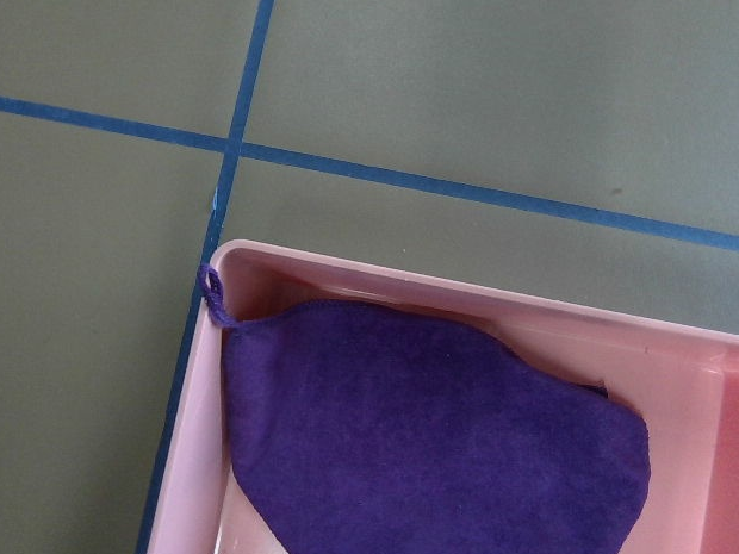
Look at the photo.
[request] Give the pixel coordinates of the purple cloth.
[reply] (427, 430)
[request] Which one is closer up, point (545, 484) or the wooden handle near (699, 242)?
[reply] no wooden handle in view
